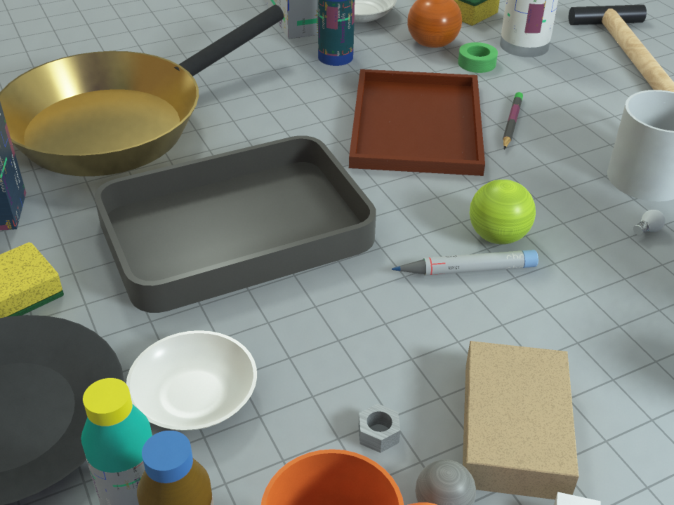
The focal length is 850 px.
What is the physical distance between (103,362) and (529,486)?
0.37m

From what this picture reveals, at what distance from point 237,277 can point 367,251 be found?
0.464 ft

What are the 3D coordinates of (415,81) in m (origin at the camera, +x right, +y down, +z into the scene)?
(0.105, -0.227, 1.125)

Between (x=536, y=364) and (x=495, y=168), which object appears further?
(x=495, y=168)

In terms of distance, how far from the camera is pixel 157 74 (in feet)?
3.57

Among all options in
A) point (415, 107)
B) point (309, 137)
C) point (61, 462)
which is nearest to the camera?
point (61, 462)

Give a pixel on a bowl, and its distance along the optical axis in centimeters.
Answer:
[192,380], 73.1 centimeters

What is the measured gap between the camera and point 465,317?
0.80 m

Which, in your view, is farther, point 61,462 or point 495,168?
point 495,168

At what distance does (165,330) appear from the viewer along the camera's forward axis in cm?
78.1

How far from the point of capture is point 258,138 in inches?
40.42

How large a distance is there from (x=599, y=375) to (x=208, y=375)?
0.34 metres

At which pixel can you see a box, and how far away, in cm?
(519, 421), 66.4 cm

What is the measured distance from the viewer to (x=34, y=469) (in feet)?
2.15

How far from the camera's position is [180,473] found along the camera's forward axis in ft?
1.70

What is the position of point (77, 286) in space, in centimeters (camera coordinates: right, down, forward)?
(-25.3, 3.3, 82.5)

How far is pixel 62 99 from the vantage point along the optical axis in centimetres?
108.2

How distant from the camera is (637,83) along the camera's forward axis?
1140 millimetres

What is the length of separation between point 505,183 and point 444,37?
39.7cm
